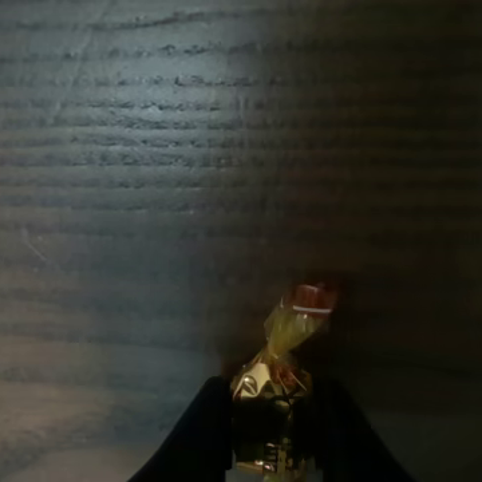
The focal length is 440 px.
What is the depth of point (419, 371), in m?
0.096
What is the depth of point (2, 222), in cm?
9.1
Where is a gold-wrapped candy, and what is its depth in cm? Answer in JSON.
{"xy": [272, 386], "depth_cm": 8.4}
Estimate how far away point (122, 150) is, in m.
0.085
